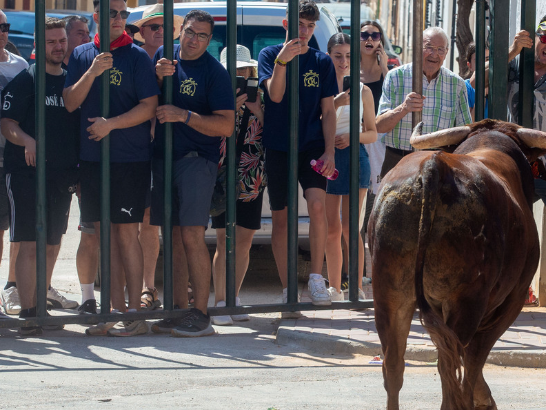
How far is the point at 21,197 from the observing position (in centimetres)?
1419

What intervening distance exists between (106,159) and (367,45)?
13.8 feet

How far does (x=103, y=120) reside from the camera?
519 inches

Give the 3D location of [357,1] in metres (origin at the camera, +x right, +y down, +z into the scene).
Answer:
(0.58, -1.40, 13.69)

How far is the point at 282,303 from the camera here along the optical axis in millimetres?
14556

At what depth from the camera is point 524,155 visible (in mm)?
10518

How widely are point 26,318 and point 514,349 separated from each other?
128 inches

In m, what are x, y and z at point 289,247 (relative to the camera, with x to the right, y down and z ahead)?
(0.12, 0.30, 13.93)

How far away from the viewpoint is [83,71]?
1378 cm

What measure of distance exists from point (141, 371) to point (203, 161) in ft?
7.31

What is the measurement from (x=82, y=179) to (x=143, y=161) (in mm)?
551

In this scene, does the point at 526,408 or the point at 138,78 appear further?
the point at 138,78

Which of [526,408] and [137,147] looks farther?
[137,147]

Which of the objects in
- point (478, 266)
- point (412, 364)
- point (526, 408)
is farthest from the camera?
point (412, 364)

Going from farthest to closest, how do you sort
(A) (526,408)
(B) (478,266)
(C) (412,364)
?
(C) (412,364), (A) (526,408), (B) (478,266)

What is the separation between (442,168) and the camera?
27.9 feet

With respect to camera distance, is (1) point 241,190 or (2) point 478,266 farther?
(1) point 241,190

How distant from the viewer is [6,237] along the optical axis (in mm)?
24088

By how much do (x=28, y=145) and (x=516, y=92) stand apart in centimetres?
406

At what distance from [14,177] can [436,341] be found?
6.36 meters

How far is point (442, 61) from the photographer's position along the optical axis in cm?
1568

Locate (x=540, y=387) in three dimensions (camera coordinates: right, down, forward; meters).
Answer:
(1.57, 1.07, 11.64)

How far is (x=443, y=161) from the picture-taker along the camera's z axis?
8556mm
